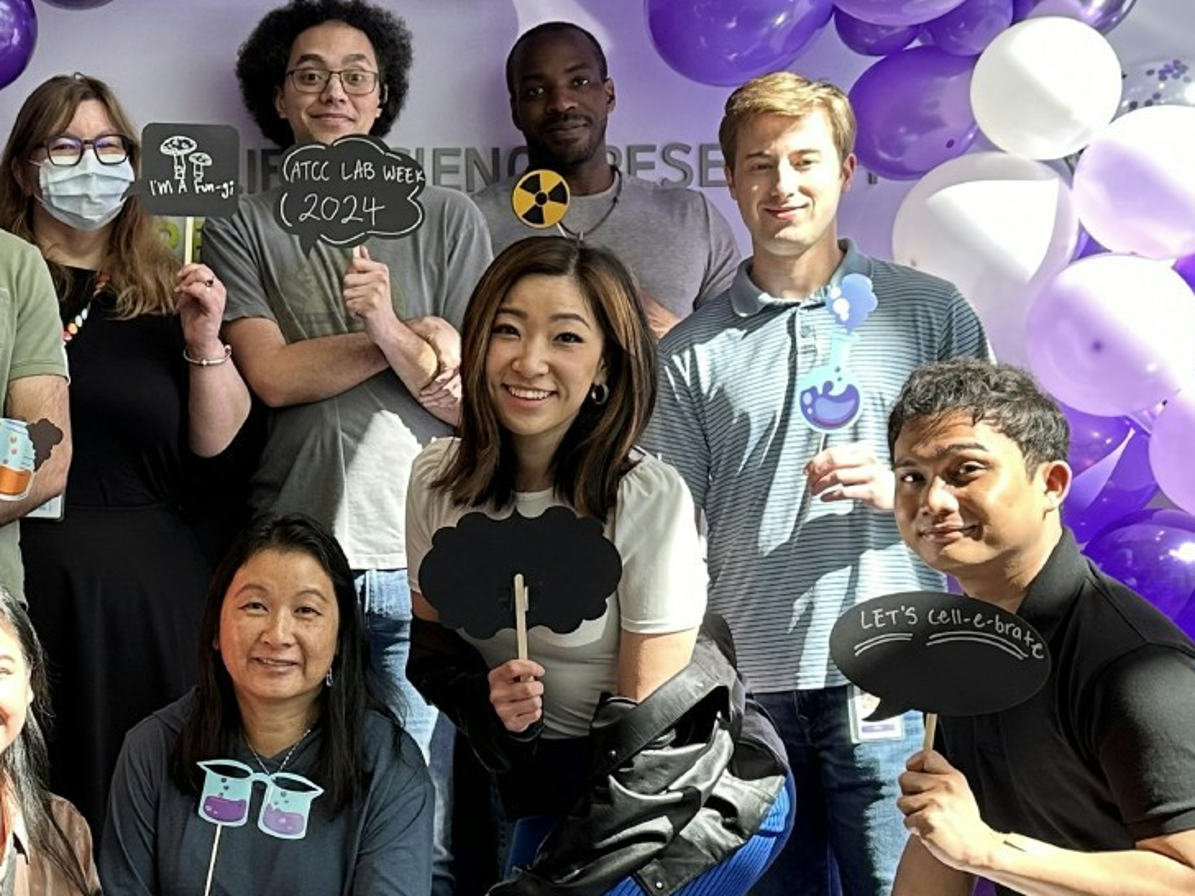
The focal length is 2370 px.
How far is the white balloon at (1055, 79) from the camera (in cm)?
349.6
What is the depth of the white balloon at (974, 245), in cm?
353.7
